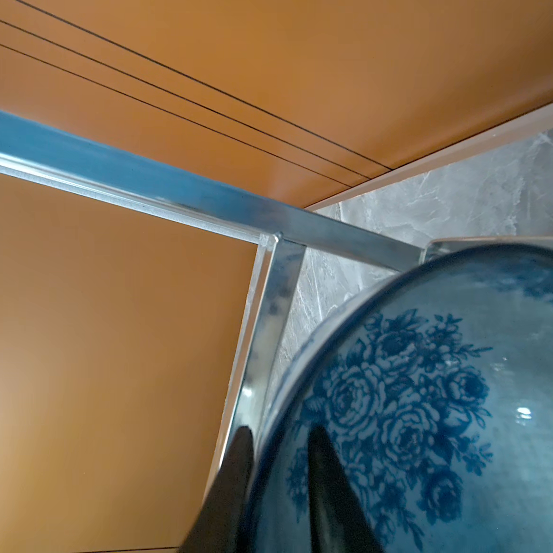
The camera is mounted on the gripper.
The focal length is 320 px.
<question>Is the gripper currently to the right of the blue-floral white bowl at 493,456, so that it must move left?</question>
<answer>no</answer>
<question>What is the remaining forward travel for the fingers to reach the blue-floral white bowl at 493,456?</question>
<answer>approximately 1.1cm</answer>
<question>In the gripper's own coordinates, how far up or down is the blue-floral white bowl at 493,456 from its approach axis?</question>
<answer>down: 2.1cm</answer>
